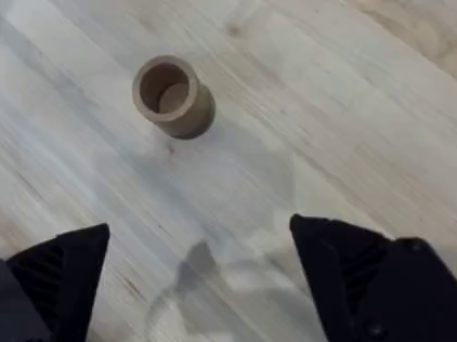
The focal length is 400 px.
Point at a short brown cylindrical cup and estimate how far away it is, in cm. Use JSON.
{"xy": [164, 104], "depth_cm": 38.5}
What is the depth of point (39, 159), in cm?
41.6
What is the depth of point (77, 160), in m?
0.407
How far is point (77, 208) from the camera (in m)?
0.403
